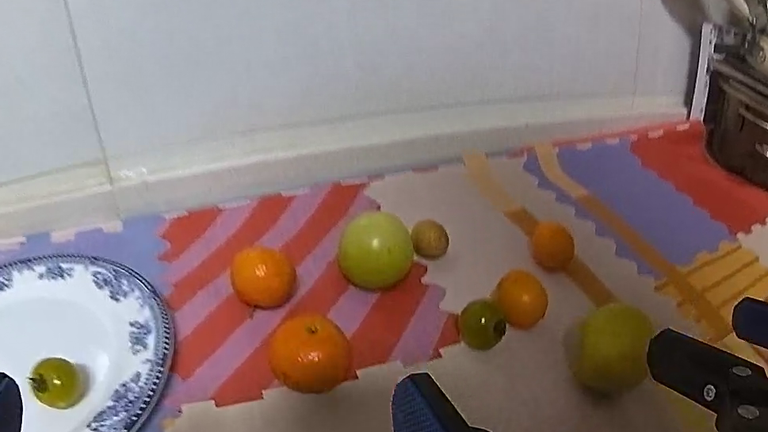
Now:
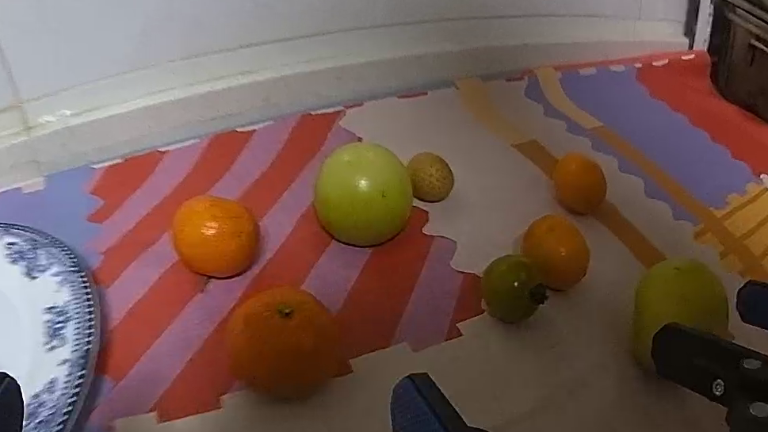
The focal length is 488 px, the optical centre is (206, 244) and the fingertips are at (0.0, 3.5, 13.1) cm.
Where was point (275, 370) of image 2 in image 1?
[303, 372]
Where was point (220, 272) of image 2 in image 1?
[264, 303]
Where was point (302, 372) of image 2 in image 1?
[322, 374]
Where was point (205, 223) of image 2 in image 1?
[256, 265]
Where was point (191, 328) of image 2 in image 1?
[242, 343]
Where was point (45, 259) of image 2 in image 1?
[127, 286]
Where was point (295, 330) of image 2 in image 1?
[319, 343]
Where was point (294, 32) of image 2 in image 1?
[333, 115]
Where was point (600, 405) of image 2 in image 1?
[551, 422]
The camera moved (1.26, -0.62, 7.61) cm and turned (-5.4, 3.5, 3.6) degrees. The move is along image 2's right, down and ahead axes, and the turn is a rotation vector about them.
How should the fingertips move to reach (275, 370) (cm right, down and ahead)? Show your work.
Match in image 1: (303, 372)
Lens distortion: small
With the camera's turn undone = (303, 372) rotated by (5.4, -3.5, -3.6) degrees = (277, 318)
Disparity in y = 318 - 370 = -52 px
Pixels from centre = 318 - 244 = 74 px
Depth = (focal length · move down - pixels from centre · move ahead) / disparity = (488 · (-0.62) - 74 · 7.61) / (-52) = (-302.56 - 563.14) / (-52) = -865.7 / (-52) = 16.6 cm
Right of the camera ≈ 2.4 cm
Down from the camera ≈ 4.5 cm
Offset = (right, down, depth) - fingertips = (2.4, 4.5, 16.6) - (0.0, 3.5, 13.1) = (2.4, 1.0, 3.5) cm
Would the fingertips close on that exact spot? no
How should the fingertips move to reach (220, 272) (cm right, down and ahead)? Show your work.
Match in image 1: (264, 303)
Lens distortion: small
With the camera's turn undone = (264, 303) rotated by (5.4, -3.5, -3.6) degrees = (236, 254)
Disparity in y = 254 - 272 = -18 px
Pixels from centre = 254 - 244 = 10 px
Depth = (focal length · move down - pixels from centre · move ahead) / disparity = (488 · (-0.62) - 10 · 7.61) / (-18) = (-302.56 - 76.1) / (-18) = -378.66 / (-18) = 21.0 cm
Right of the camera = (x - centre x) · depth / focal length = (220 - 206) · 21.0 / 488 = 0.6 cm
Down from the camera = (y - centre y) · depth / focal length = (272 - 244) · 21.0 / 488 = 1.2 cm
Offset = (right, down, depth) - fingertips = (0.6, 1.2, 21.0) - (0.0, 3.5, 13.1) = (0.6, -2.3, 7.9) cm
Would the fingertips close on that exact spot? no
